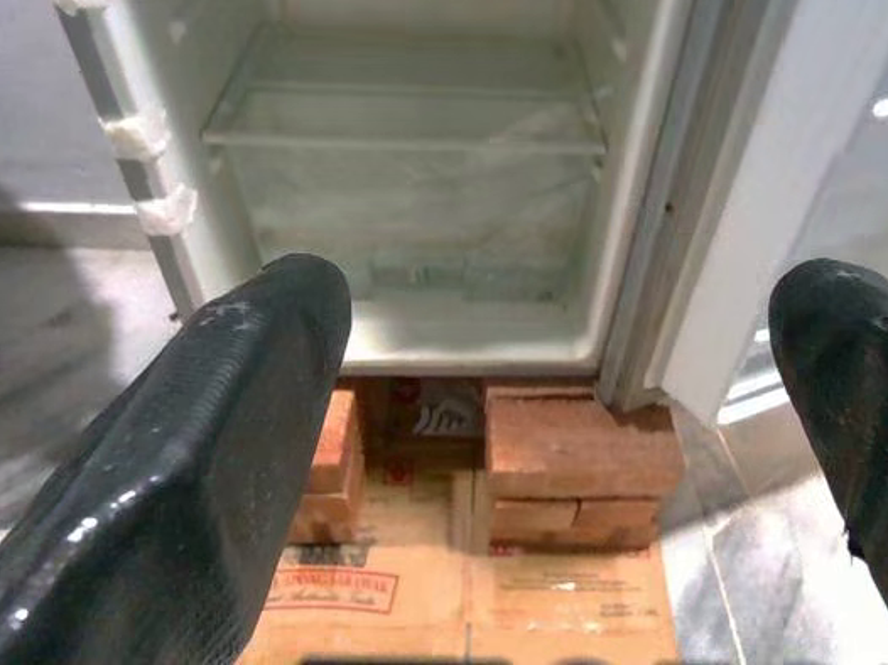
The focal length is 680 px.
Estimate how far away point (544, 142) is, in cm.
66.2
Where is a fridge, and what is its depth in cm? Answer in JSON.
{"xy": [559, 151], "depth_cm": 66.3}
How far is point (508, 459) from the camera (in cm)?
71.0
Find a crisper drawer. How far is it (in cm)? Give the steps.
Pixel: (481, 225)
Opposite edges: (252, 220), (583, 227)
Apparent size = √((583 − 252)² + (227 − 220)²) = 331 px
Actual size ≈ 34.6 cm
Distance from the camera = focal length × actual size / apparent size = 680 × 34.6 / 331 = 71.1 cm
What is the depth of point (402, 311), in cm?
77.4
